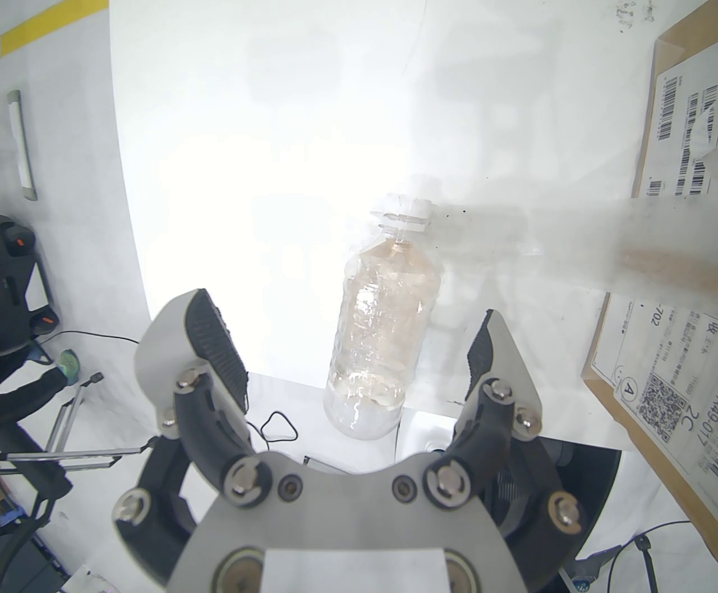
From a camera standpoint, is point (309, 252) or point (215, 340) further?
point (309, 252)

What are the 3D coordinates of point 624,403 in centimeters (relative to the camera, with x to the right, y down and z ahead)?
(17.3, 6.5, 15.5)

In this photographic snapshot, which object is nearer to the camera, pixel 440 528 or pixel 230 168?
pixel 440 528

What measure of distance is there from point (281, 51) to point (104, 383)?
1.888m

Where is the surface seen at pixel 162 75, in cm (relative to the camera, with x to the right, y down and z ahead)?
(-15.8, -19.0, 21.1)

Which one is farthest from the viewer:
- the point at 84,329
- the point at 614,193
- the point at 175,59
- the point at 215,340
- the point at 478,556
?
the point at 84,329

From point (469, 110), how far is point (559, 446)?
77.5cm

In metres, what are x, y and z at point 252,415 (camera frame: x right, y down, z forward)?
(-0.437, 0.524, 1.202)

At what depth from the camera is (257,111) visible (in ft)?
0.670

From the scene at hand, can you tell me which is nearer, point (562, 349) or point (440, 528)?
point (440, 528)

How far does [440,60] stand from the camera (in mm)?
166

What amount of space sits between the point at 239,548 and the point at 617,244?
0.256 m

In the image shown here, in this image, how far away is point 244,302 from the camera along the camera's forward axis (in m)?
0.269

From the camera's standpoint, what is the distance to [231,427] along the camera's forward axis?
3.22 inches

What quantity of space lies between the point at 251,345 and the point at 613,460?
72.9cm

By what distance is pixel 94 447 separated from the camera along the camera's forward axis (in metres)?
1.677

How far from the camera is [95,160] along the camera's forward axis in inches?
38.06

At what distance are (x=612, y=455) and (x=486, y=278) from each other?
2.023 ft

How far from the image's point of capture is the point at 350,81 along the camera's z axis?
0.183 meters

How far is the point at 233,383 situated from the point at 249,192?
0.593 feet

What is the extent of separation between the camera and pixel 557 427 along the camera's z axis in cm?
22.7

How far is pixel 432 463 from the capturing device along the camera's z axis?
6.4 centimetres

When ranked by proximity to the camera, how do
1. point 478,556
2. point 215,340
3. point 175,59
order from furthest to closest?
point 175,59 → point 215,340 → point 478,556
